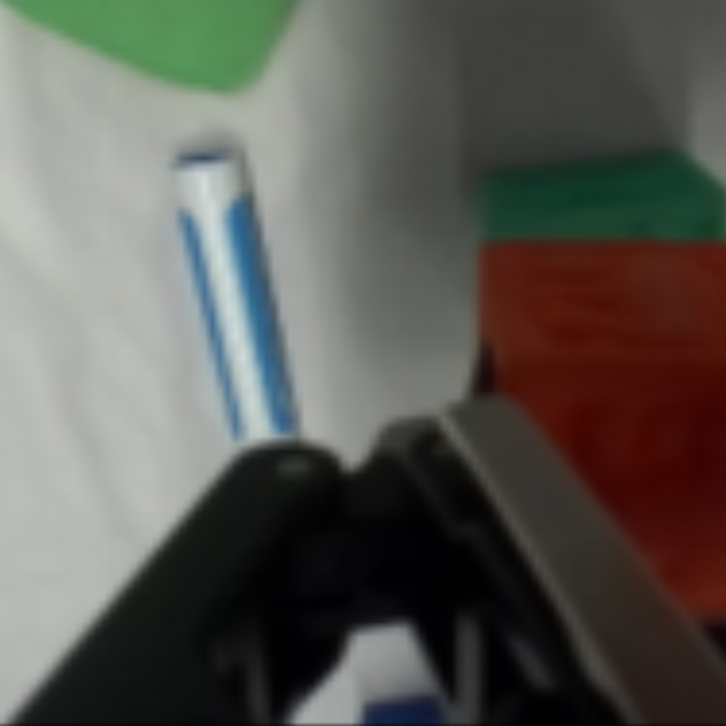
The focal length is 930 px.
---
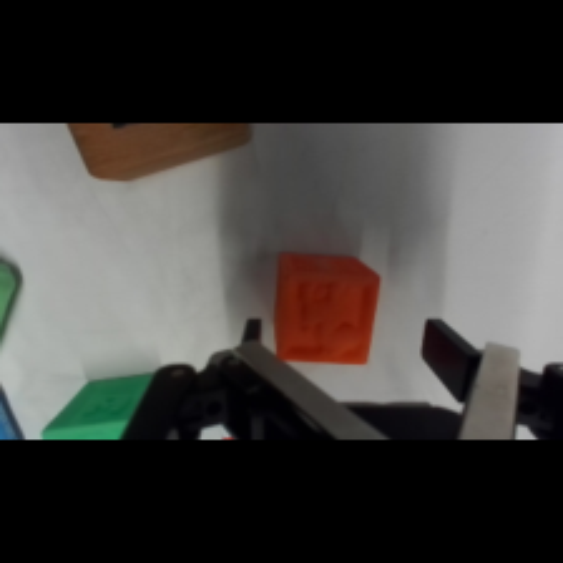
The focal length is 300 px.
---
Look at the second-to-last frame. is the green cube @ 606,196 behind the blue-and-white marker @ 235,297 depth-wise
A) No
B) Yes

A

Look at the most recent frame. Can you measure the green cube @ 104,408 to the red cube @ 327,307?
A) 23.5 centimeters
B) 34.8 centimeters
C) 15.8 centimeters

C

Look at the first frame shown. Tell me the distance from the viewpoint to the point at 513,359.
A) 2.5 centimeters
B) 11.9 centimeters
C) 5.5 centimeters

B

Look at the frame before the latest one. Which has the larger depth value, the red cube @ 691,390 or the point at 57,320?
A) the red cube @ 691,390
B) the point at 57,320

B

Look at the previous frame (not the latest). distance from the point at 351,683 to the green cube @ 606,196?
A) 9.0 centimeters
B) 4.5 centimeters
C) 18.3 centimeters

C

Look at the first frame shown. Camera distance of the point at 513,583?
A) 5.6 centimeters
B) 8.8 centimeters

B

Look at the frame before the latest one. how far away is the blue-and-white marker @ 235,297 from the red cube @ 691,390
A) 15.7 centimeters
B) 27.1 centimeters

A

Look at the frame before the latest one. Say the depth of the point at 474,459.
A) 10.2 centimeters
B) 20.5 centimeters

A

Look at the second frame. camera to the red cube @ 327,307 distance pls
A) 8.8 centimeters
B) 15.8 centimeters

B

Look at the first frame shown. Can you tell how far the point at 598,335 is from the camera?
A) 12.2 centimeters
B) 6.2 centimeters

A

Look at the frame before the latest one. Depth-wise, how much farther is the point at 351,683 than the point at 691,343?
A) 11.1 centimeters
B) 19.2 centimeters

B

